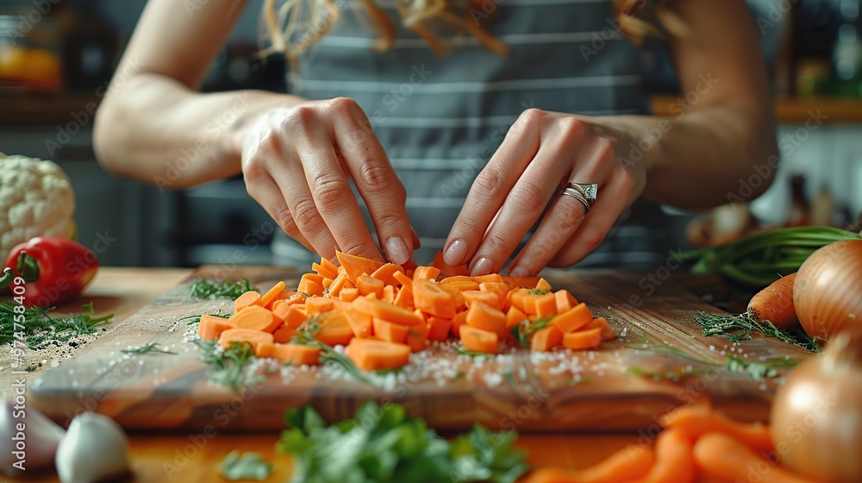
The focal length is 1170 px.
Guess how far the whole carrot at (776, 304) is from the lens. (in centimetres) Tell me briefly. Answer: It's 86.5 centimetres away.
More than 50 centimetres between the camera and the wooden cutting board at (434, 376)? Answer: Yes.
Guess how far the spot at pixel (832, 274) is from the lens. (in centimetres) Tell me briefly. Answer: That's 78.3 centimetres.
